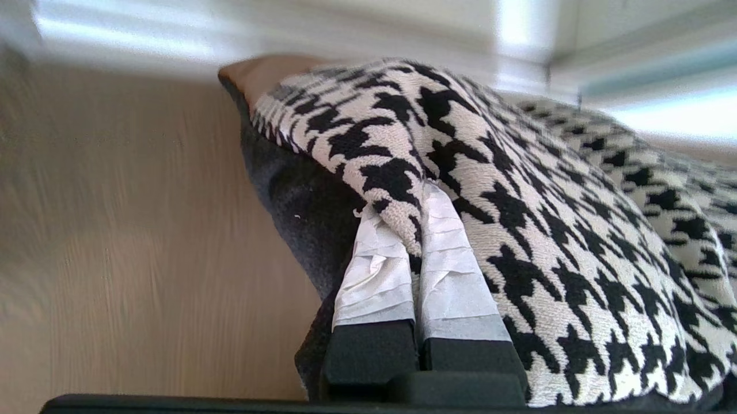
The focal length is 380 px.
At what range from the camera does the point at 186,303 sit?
1.846 ft

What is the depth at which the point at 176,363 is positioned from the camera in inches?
22.80

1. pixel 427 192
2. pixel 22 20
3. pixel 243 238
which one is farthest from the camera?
pixel 243 238

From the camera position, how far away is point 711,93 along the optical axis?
0.500 m

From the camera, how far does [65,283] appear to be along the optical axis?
1.627 feet

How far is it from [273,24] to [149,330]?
46.3cm

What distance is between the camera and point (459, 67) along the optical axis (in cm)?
50.6

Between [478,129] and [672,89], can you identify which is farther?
[672,89]

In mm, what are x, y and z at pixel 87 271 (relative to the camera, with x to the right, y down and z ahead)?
(-382, 82, 503)

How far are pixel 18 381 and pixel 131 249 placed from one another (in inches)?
8.90

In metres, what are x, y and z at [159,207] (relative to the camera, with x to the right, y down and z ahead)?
(-0.295, -0.005, 0.524)

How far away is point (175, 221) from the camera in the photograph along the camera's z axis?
0.534m

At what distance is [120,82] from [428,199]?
50.4 centimetres

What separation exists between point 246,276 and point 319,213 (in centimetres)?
49.0

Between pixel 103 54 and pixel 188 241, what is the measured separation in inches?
10.17

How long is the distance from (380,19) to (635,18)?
371mm

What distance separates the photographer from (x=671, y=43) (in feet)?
1.543

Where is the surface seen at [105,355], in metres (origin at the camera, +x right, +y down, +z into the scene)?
(-0.381, 0.208, 0.535)

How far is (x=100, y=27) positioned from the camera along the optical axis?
431 millimetres

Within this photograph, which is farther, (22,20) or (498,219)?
(22,20)

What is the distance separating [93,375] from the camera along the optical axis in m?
0.537

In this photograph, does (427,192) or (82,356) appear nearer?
(427,192)

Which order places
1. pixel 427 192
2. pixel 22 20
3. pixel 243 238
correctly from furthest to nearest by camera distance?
1. pixel 243 238
2. pixel 22 20
3. pixel 427 192
